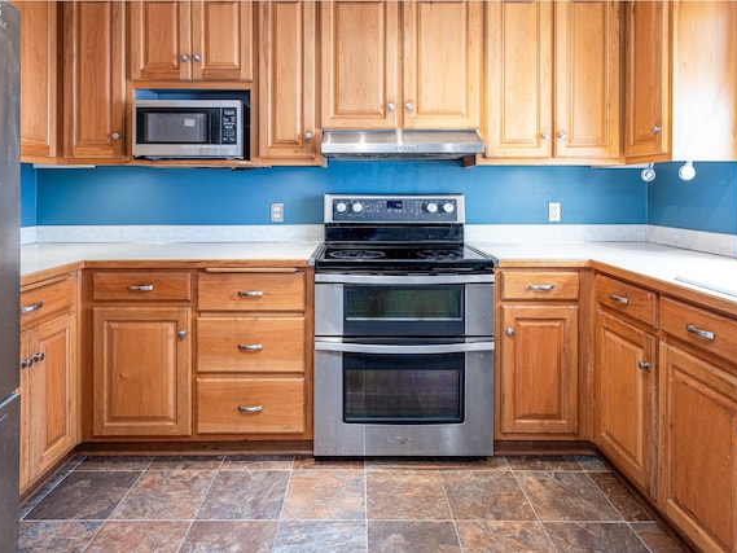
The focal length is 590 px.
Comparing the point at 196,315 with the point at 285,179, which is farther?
the point at 285,179

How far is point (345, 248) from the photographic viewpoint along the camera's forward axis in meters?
2.96

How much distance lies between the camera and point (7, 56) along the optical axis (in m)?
1.38

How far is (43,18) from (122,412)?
180cm

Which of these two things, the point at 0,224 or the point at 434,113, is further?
the point at 434,113

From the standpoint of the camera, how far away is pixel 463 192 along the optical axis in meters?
3.16

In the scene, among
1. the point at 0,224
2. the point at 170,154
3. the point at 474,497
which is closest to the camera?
the point at 0,224

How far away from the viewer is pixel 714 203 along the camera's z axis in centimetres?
261

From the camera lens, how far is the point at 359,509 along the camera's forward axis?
214 centimetres

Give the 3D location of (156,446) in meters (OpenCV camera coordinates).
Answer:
(-0.92, 0.74, 2.56)

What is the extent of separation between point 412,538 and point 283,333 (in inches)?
38.1

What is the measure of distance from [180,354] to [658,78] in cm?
231

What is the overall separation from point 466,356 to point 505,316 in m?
0.24

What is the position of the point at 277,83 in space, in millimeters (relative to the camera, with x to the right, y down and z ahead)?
(-429, -911, 2796)

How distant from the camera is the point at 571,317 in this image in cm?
254

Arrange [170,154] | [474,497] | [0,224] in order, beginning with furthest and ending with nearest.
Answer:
[170,154], [474,497], [0,224]

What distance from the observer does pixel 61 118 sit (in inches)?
109

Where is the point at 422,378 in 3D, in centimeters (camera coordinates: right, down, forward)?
(23, 43, 251)

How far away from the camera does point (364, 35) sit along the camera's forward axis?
9.18 ft

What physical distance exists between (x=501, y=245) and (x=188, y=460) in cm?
184

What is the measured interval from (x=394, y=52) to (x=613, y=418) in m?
1.88

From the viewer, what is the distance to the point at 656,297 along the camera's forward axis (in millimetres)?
1991
